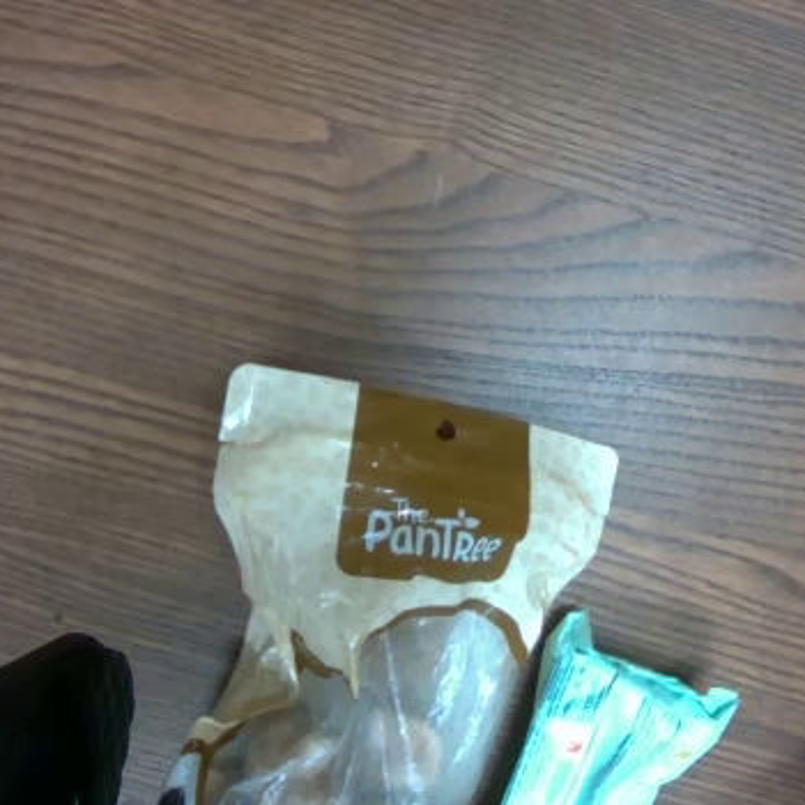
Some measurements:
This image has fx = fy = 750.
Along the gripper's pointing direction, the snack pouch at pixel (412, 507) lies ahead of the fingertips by 14.2 cm.
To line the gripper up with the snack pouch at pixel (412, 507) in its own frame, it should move 2.0 cm left and 6.6 cm down.
